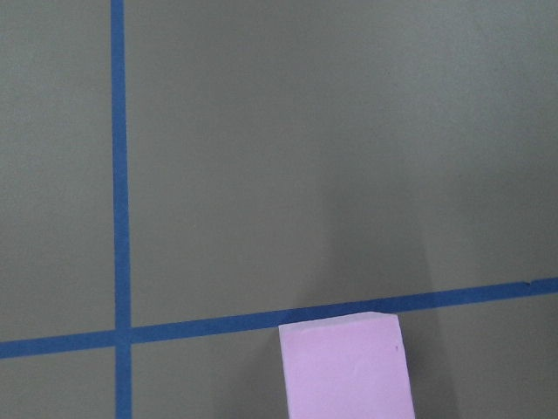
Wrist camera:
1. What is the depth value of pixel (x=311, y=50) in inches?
12.2 in
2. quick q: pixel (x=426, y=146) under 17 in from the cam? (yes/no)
Yes
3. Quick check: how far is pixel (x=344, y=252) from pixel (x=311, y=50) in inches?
6.2 in
